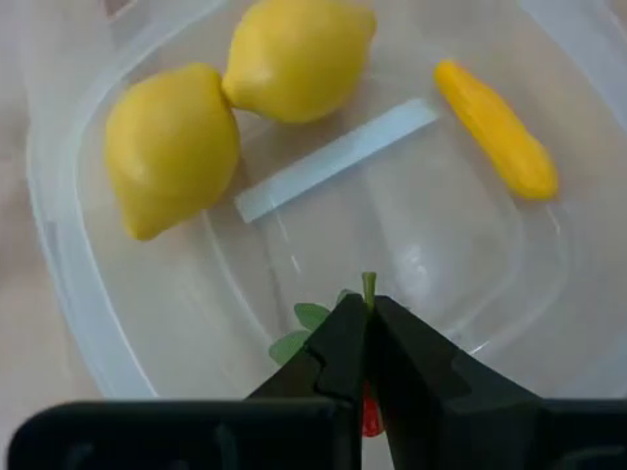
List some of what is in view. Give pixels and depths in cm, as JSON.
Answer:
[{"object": "pale strip", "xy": [335, 159], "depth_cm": 17.1}]

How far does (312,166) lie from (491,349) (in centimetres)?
9.8

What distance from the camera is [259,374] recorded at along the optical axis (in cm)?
16.7

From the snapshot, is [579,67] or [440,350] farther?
[579,67]

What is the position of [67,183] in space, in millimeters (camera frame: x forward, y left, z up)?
(192, 110, 23)

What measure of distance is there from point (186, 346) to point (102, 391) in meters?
0.039

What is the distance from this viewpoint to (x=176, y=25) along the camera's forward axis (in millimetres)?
197

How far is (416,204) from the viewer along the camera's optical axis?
0.543 feet

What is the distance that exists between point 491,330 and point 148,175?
0.432 feet

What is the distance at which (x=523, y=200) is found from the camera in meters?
0.157

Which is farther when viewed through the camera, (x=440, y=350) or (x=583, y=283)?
(x=583, y=283)

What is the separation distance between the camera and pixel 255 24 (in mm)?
141

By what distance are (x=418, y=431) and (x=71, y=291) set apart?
6.67 inches

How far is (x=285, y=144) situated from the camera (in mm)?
175

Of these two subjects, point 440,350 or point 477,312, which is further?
point 477,312

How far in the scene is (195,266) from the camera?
176mm

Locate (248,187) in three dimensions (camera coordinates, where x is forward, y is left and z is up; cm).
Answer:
(17.3, 2.6, 1.9)

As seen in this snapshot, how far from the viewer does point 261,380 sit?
0.167m
